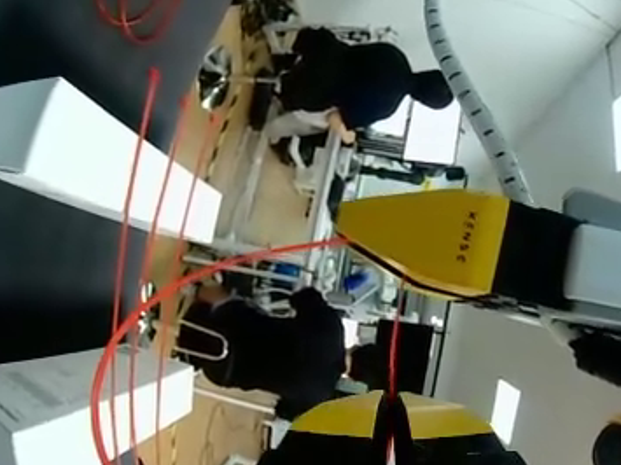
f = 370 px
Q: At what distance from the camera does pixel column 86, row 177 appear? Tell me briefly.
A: I'd estimate 21.9 centimetres.
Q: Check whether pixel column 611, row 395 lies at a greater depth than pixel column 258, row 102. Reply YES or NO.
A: NO
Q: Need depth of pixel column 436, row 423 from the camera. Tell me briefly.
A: About 7.7 centimetres.
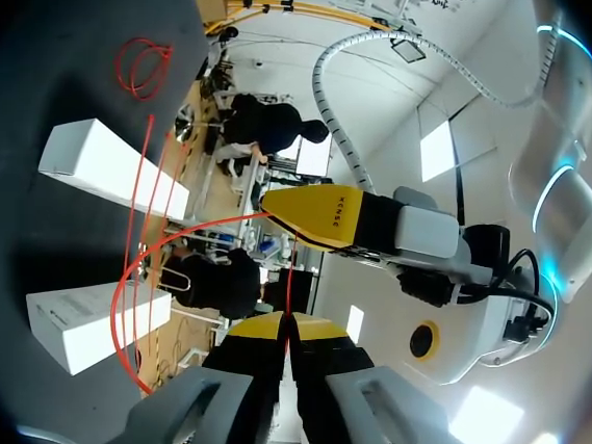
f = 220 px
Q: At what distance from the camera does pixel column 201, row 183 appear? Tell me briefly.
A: I'd estimate 247.4 centimetres.
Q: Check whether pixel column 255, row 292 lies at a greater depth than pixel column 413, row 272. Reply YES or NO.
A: YES
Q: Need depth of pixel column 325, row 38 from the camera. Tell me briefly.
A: About 170.9 centimetres.
